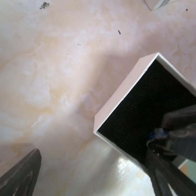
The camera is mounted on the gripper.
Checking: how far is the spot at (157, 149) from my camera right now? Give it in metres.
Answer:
approx. 0.086 metres
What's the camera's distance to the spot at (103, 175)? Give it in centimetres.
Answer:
approx. 11.4 centimetres
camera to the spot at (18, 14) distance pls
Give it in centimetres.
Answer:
approx. 11.2 centimetres
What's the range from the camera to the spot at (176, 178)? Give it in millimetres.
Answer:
approx. 68 millimetres
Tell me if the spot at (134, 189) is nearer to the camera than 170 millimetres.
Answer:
yep
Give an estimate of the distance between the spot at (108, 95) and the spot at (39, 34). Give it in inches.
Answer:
approx. 4.0 inches
